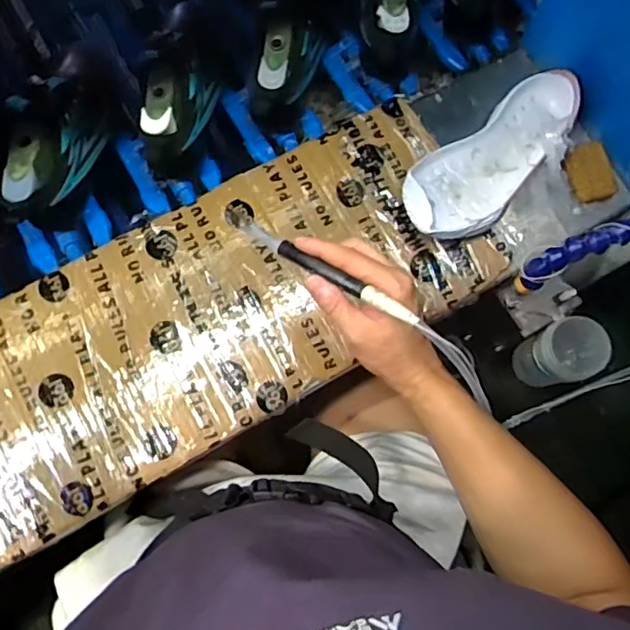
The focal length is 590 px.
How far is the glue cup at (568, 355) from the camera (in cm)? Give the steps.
Edges: (514, 373), (609, 336)
Actual size ~ 12.7 cm
Apparent size = sqrt((609 - 514)**2 + (373 - 336)**2) = 102 px
Depth = focal length * actual size / apparent size = 590 * 12.7 / 102 = 73.5 cm
